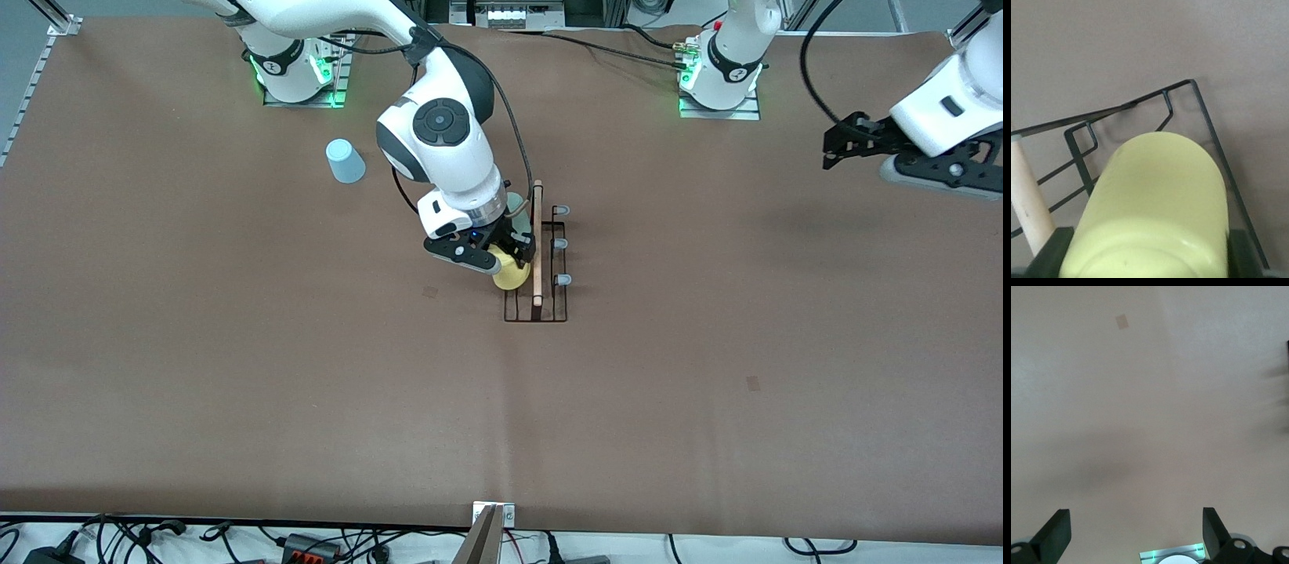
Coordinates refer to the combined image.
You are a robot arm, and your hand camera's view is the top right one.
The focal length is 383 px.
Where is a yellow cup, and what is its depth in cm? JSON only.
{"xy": [1147, 236], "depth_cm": 11.8}
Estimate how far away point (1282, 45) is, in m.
0.313
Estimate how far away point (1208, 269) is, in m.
0.119
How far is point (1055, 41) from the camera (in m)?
0.364
